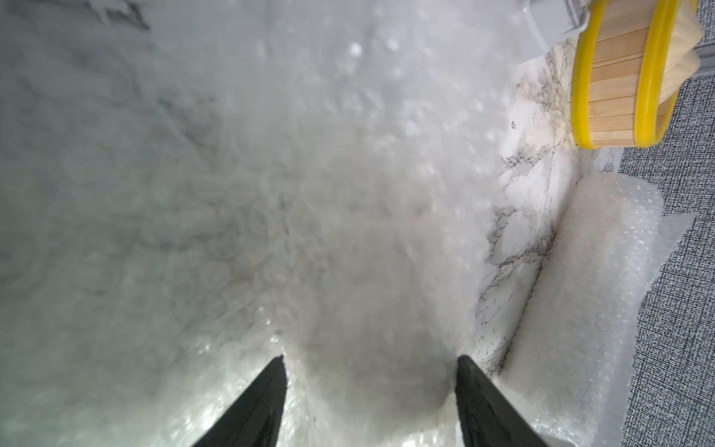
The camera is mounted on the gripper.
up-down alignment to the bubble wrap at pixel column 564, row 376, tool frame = down 14cm
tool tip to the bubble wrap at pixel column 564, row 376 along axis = 9cm
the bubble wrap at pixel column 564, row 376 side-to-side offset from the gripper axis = right 19cm
